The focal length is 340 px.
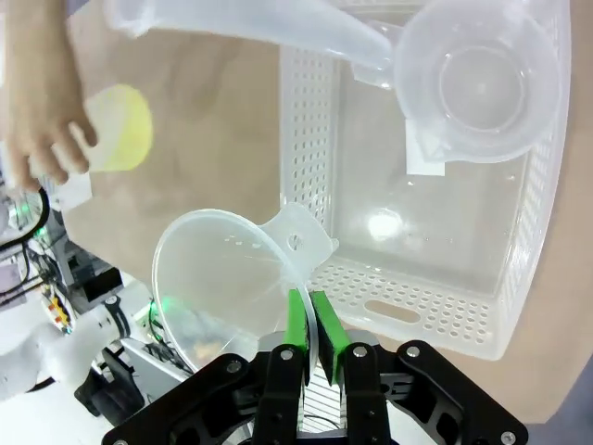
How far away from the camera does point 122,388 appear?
233.9cm

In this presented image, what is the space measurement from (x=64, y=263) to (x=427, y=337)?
76.48 inches

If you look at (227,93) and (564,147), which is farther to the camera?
(227,93)

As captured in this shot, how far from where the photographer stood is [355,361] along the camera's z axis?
10.0cm

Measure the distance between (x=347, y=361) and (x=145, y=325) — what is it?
92.7 centimetres

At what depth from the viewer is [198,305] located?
193mm

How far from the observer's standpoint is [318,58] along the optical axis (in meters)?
0.278

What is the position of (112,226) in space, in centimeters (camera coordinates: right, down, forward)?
(-39.9, 0.0, 64.4)

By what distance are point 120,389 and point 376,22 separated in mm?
3037

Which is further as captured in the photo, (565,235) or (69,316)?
(69,316)

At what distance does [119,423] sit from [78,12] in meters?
2.726

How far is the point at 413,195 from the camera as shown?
12.05 inches

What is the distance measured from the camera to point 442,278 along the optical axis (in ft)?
1.038

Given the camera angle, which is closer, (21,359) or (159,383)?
(21,359)

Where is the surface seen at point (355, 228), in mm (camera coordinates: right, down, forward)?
(60, 2, 351)

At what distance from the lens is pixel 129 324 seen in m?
0.831

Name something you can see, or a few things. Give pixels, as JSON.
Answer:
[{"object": "clear funnel", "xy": [218, 273]}]

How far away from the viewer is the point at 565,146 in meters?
0.216
